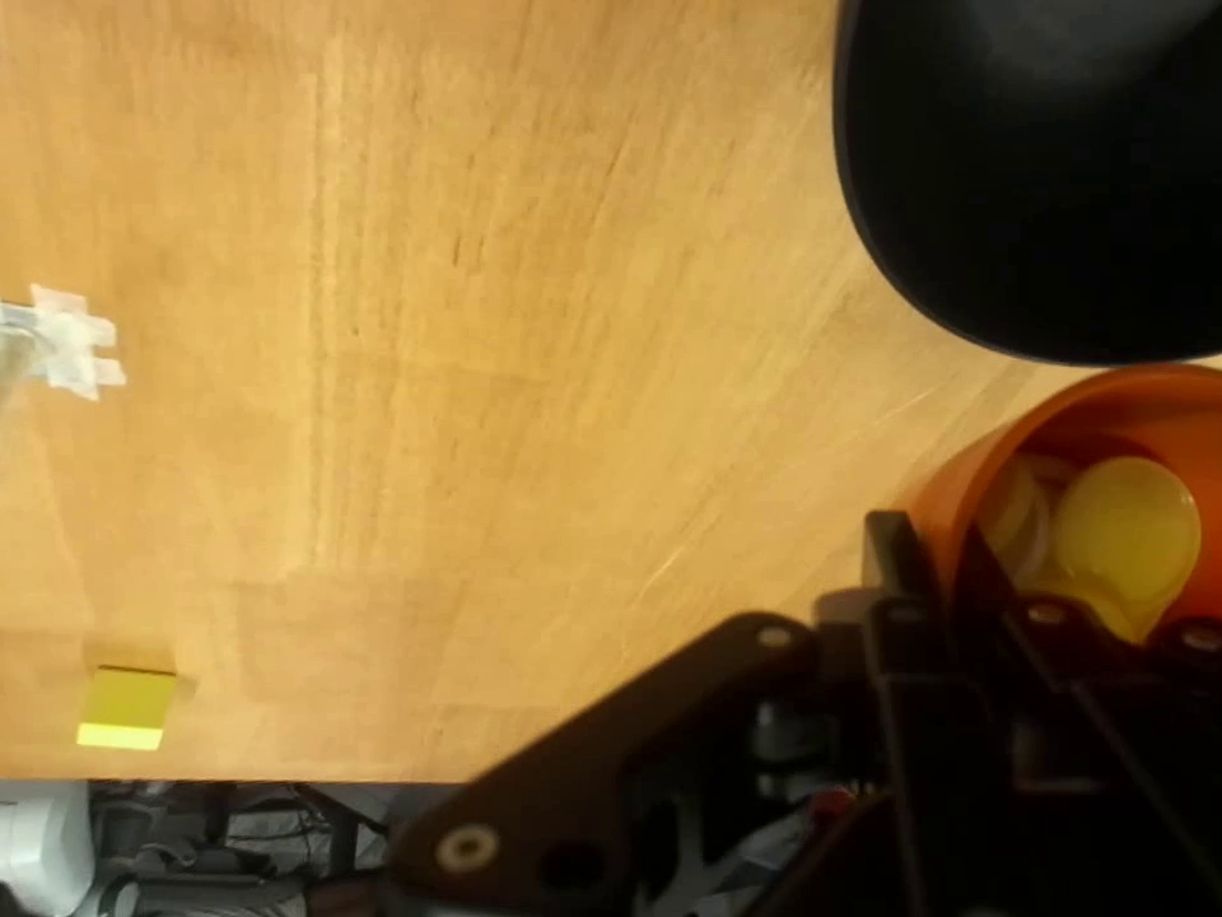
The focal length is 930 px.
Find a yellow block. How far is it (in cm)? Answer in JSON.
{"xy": [129, 696], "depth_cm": 45.9}
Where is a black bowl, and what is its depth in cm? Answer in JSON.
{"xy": [1153, 176], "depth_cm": 24.7}
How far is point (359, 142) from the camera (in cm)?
23.9
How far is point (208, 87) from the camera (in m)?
0.223
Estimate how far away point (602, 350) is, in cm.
31.2
